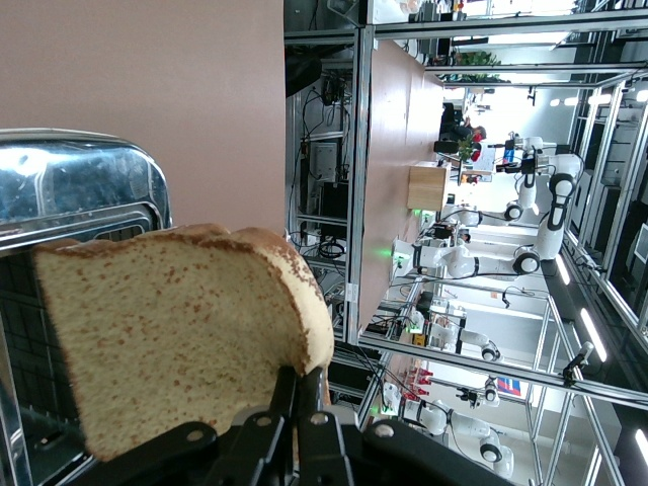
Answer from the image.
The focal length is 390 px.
How far does the surface at 396,34 sit from the bread at 173,335 (inches)?
Roughly 53 in.
What's the straight distance from the surface at 230,300 over to the surface at 106,24 (inches)?
16 in
Range to the bread at 173,335 (inches)?
It's 7 in away.
i need the depth for the surface at 167,233
(in inches)
Around 6 in.
